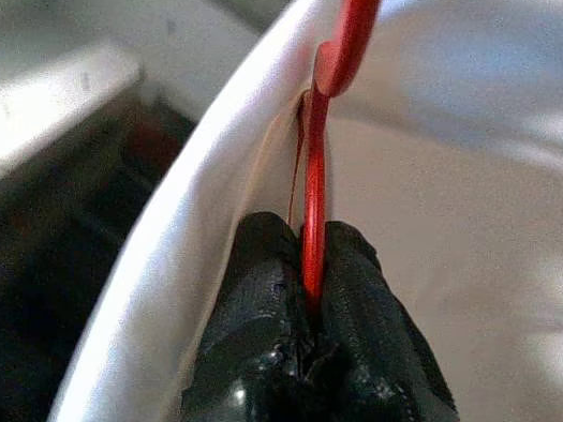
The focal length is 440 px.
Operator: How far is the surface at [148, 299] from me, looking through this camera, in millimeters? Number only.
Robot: 73
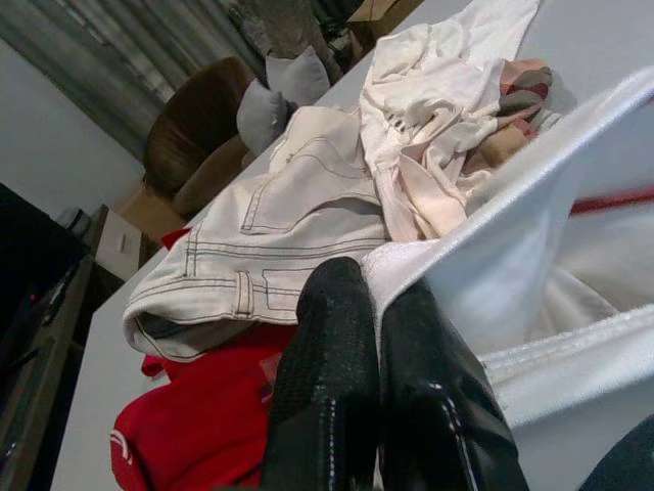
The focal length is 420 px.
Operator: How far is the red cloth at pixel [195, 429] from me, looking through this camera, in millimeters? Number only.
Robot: 310
